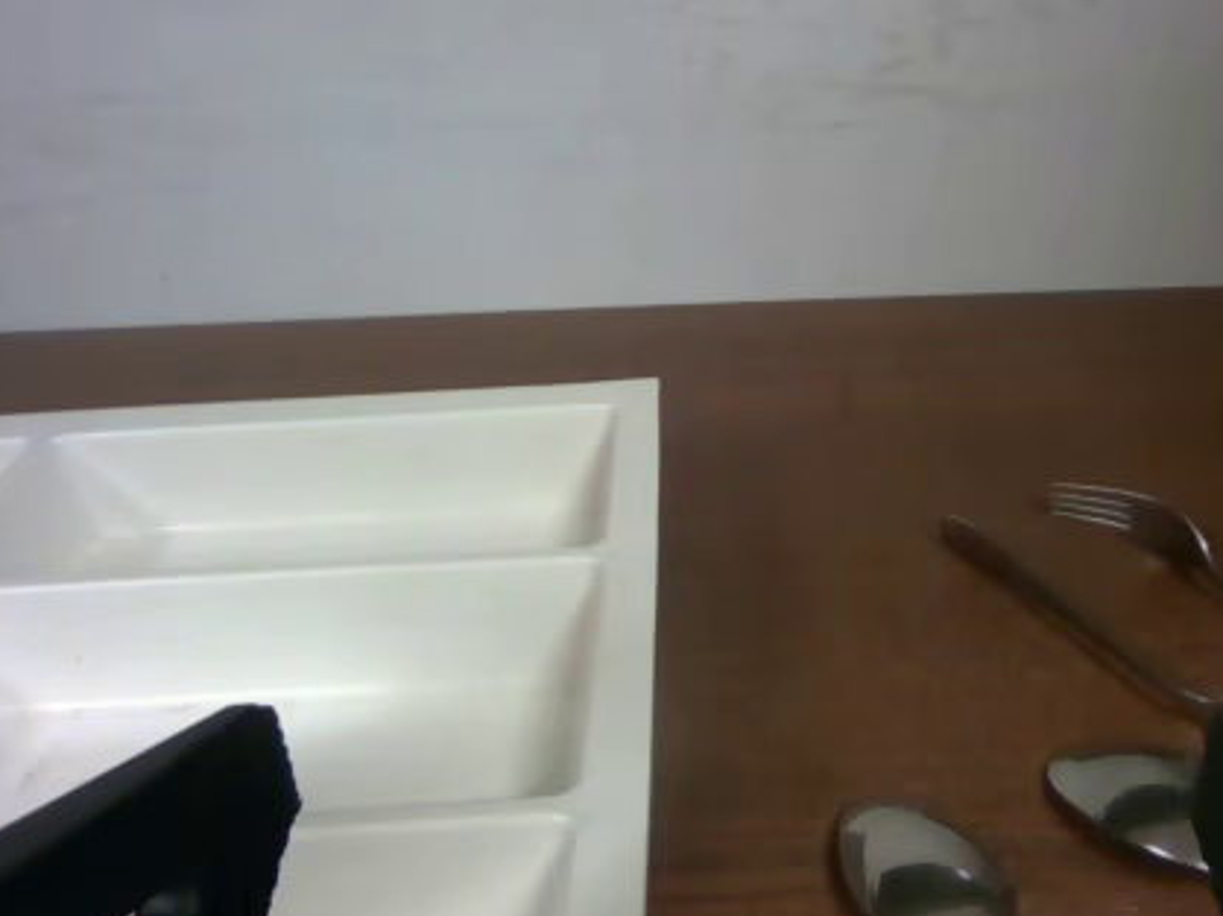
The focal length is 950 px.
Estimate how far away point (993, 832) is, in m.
0.279
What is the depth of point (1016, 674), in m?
0.333
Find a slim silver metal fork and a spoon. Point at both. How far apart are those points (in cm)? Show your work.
Slim silver metal fork: at (1122, 510), depth ~ 41.0 cm
Spoon: at (931, 891), depth ~ 26.3 cm
Difference across the image ~ 14.5 cm
Depth difference = 41.0 - 26.3 = 14.7 cm
Distance = sqrt(difference across the image**2 + depth difference**2) = sqrt(14.5**2 + 14.7**2) = 20.6 cm
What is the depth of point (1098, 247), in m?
0.606
